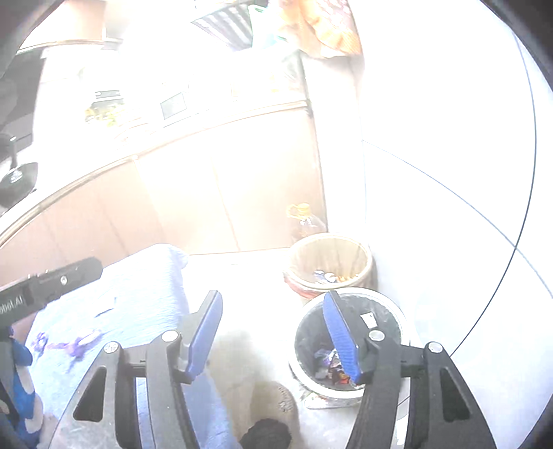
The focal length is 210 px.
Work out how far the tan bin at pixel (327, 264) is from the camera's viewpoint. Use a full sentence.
The distance from the camera to the tan bin at pixel (327, 264) comes out to 80.0 centimeters.
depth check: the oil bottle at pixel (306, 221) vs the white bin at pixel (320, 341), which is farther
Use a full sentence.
Between the oil bottle at pixel (306, 221) and the white bin at pixel (320, 341), the one lying at greater depth is the oil bottle.
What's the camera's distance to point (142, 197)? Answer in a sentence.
The distance from the camera to point (142, 197) comes out to 96.6 centimeters.
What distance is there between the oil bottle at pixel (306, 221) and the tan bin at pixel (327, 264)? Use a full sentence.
The direct distance between the oil bottle at pixel (306, 221) and the tan bin at pixel (327, 264) works out to 19.2 centimeters.
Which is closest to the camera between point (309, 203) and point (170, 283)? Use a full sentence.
In the depth comparison of point (309, 203) and point (170, 283), the closer one is point (170, 283).
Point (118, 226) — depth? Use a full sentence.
In this image, the depth of point (118, 226) is roughly 80.5 centimeters.
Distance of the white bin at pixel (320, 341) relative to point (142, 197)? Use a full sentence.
In the real scene, point (142, 197) and the white bin at pixel (320, 341) are separated by 106.6 centimeters, point to point.
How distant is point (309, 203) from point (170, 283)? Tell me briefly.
The distance separating point (170, 283) and point (309, 203) is roughly 68.5 centimeters.
